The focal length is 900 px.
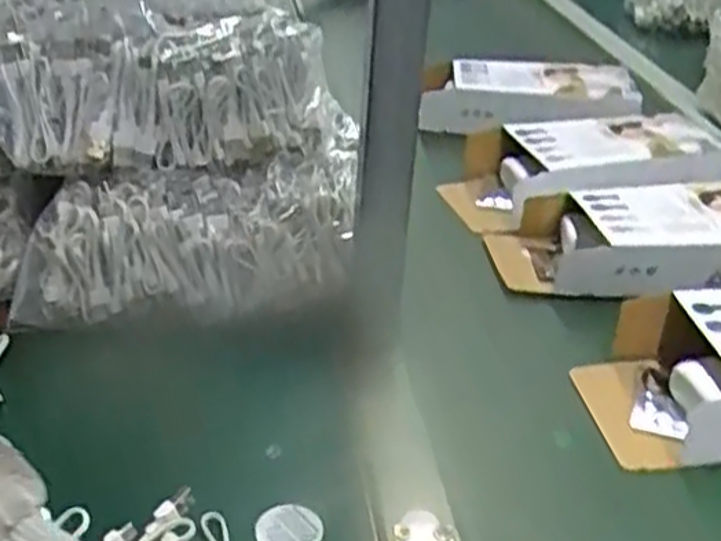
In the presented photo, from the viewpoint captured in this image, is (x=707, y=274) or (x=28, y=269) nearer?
(x=28, y=269)

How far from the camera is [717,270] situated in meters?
0.671

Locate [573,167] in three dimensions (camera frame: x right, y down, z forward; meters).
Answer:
(0.181, -0.088, 0.772)

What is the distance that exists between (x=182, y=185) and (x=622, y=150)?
1.350ft

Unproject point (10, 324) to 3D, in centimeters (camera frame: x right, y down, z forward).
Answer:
(-22.8, 3.5, 57.6)

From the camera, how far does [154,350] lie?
600mm

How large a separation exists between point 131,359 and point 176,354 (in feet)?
0.103

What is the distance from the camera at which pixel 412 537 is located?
1.525 ft

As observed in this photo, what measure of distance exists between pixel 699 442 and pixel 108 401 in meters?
0.376

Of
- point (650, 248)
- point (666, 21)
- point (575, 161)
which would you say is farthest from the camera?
point (666, 21)

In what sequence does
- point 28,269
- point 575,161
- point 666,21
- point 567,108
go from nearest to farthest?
point 28,269
point 575,161
point 567,108
point 666,21

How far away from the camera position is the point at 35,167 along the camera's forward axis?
0.577m

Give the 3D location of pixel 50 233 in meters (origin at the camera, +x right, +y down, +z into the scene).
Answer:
(-0.200, -0.024, 0.573)

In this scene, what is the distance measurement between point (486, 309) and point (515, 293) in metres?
0.024

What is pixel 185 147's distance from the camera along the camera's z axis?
0.593 metres

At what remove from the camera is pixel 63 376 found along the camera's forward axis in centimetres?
59.1

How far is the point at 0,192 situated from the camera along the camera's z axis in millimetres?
594

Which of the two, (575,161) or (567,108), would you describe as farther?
(567,108)

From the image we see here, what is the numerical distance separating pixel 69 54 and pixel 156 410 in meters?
0.242

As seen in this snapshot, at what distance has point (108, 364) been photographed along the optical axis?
0.602m

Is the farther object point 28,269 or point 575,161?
point 575,161

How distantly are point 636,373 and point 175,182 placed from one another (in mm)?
331

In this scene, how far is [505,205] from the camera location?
794mm
